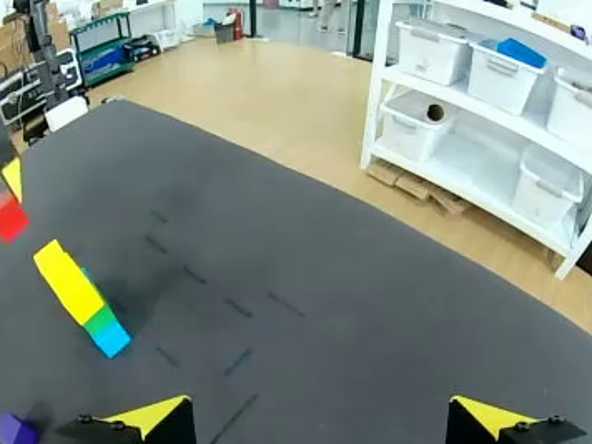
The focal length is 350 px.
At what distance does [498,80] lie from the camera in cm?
107.4

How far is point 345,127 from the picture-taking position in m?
2.076

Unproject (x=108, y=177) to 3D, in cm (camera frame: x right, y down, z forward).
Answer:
(-31.2, -8.5, 52.8)

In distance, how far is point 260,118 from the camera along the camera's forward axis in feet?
7.102

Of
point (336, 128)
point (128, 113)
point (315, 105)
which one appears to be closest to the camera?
point (128, 113)

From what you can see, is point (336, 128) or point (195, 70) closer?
point (336, 128)

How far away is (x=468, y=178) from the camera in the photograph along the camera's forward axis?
4.679 ft

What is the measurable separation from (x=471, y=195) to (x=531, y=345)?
48.00 inches

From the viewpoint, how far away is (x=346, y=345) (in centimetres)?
30.3

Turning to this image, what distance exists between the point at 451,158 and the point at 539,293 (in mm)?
741

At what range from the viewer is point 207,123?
7.034 ft

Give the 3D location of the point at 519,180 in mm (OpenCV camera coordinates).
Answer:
(891, -203, 1217)

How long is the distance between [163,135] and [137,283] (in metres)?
0.351

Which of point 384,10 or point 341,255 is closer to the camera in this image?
point 341,255

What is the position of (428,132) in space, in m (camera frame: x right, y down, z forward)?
(0.551, -0.402, 1.407)

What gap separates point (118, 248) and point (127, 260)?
28 millimetres

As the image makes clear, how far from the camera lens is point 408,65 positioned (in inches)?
51.89

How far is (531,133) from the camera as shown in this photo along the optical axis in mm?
1065

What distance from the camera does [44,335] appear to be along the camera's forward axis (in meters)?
0.311

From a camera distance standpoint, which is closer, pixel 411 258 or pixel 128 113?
pixel 411 258

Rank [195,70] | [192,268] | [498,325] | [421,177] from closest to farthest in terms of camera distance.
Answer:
[498,325] < [192,268] < [421,177] < [195,70]

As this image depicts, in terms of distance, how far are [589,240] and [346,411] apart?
4.582 feet

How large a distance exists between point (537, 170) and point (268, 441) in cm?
148.1
